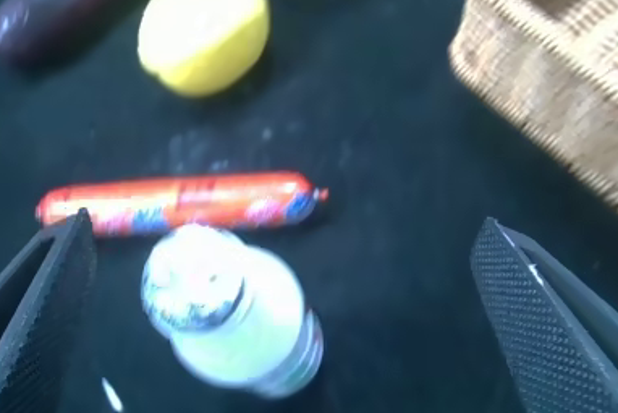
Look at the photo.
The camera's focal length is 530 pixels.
The span of the foil cap @ (191, 287) from edge to edge is 1 in.
In the real scene, the orange sausage @ (249, 200) and the foil cap @ (191, 287) are separated by 6 in, point to point.
The distance from the camera to the foil cap @ (191, 287) is 6 in.
